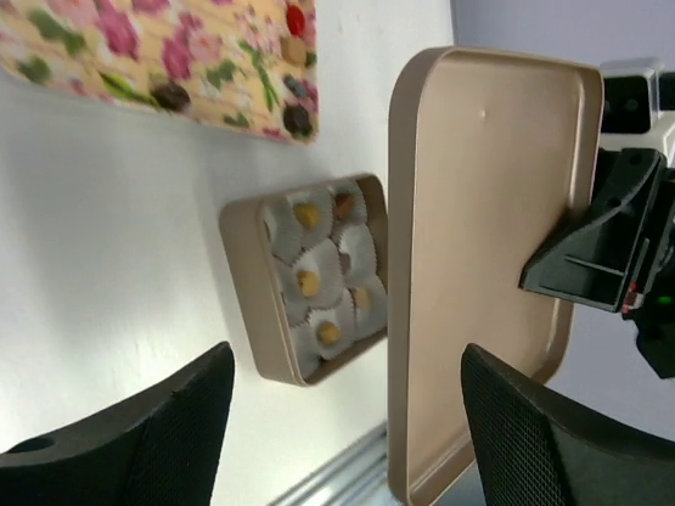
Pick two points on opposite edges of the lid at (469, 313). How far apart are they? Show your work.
Physical size: about 19.6 cm
Endpoints: (447, 488), (503, 54)
Size in pixels = sqrt((503 - 447)^2 + (488 - 54)^2) = 438 px
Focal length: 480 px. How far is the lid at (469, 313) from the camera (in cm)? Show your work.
Distance from the camera = focal length * physical size / size in pixels = 480 * 19.6 / 438 = 21.5 cm
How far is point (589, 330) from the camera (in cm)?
85.2
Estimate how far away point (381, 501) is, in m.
0.64
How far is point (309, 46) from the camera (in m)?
0.51
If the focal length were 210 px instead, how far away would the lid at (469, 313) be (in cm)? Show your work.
Distance from the camera = focal length * physical size / size in pixels = 210 * 19.6 / 438 = 9.4 cm
